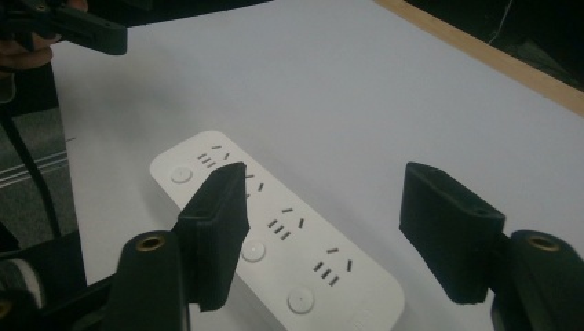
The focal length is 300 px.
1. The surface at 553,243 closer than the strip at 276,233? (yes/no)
Yes.
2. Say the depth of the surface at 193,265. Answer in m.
0.069 meters.
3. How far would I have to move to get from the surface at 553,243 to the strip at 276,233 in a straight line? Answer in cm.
15.6 centimeters.
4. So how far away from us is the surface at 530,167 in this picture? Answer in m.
0.294 meters.
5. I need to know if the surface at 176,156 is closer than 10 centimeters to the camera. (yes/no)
No.
